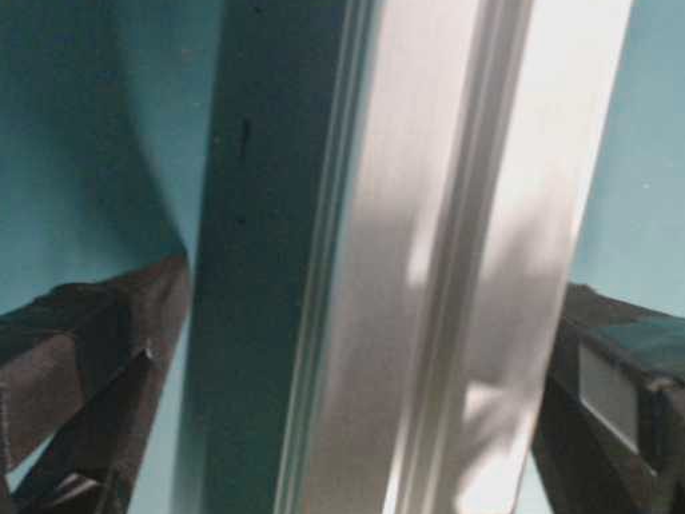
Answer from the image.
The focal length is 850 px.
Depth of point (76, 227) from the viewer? 5.8 in
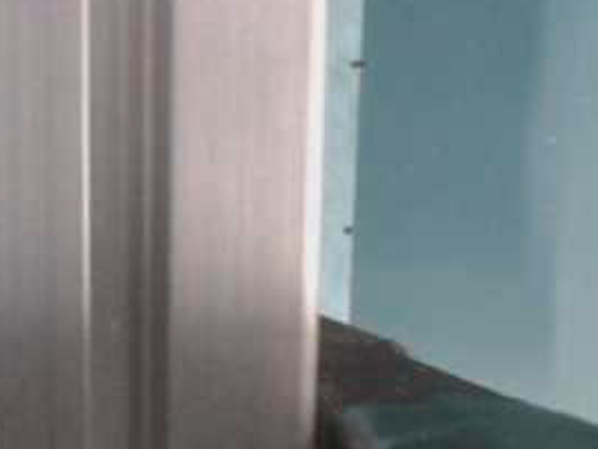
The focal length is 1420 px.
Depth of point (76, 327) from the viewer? 4.3 in
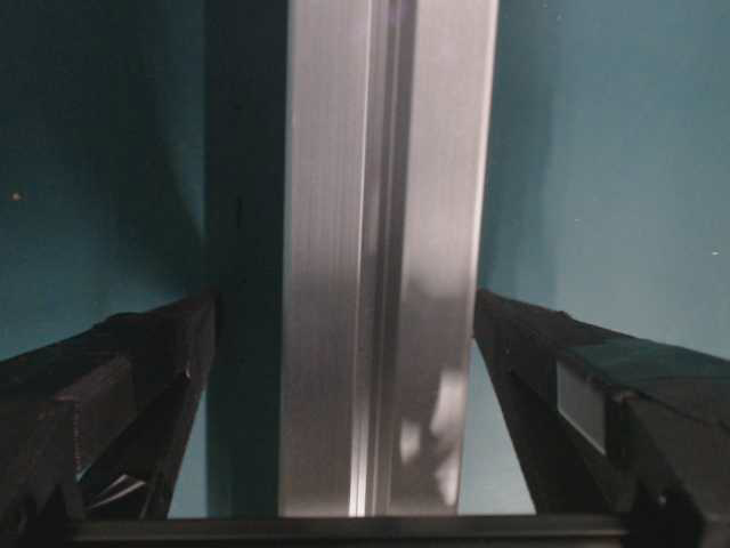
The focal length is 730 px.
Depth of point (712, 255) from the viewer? 6.6 in
